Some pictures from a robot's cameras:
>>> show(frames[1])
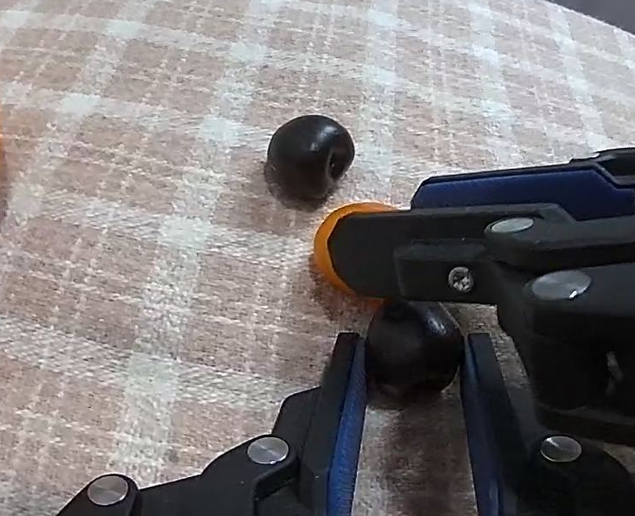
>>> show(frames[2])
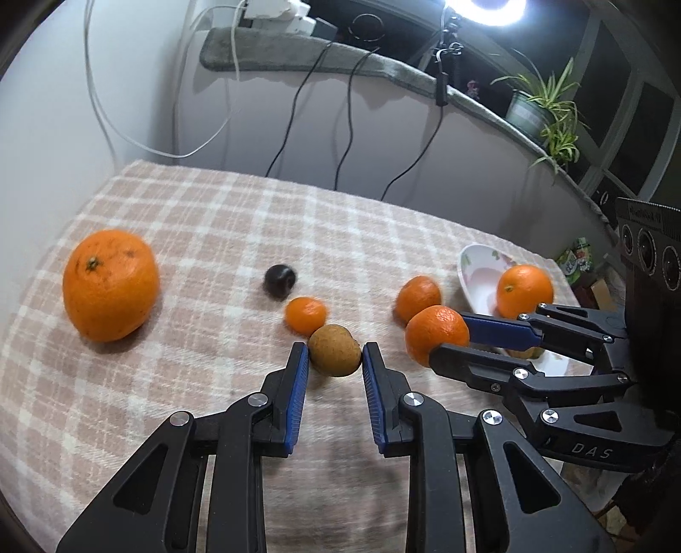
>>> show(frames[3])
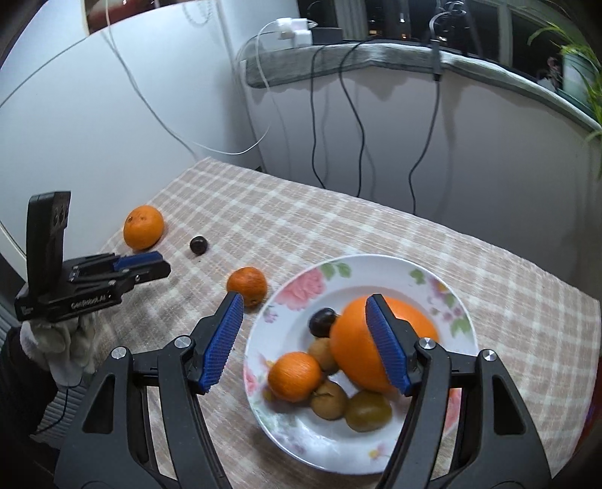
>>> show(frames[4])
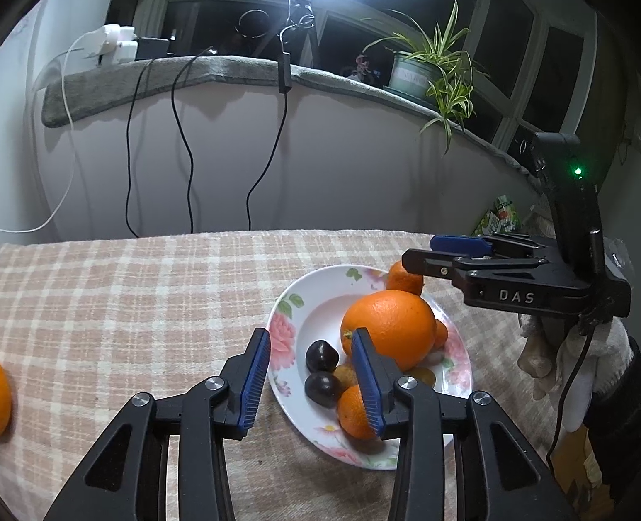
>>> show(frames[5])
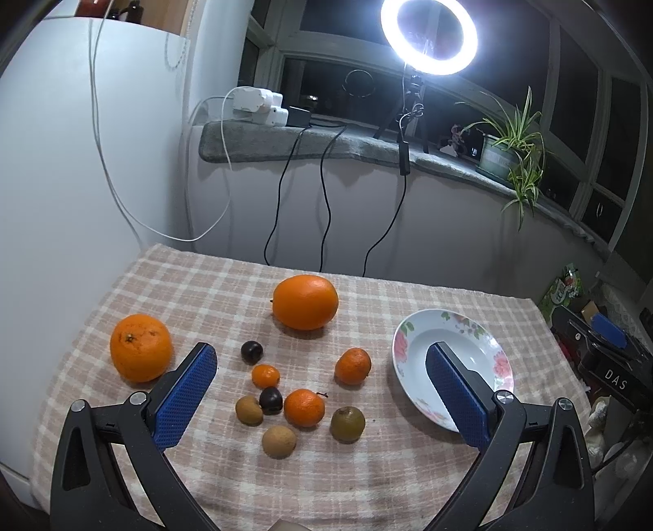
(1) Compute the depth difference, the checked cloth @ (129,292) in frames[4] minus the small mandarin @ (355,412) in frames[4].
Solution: 5.4 cm farther.
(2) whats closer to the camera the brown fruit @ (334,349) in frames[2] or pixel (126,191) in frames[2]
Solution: That's the brown fruit @ (334,349) in frames[2].
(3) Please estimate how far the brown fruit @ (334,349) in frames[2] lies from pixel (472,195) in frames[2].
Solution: That's roughly 57.0 cm.
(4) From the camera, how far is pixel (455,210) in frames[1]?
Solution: Its depth is about 9.6 cm.
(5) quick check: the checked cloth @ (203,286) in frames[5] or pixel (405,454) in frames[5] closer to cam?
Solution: Pixel (405,454) in frames[5] is nearer the lens.
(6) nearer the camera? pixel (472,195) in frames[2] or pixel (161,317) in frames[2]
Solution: pixel (161,317) in frames[2]
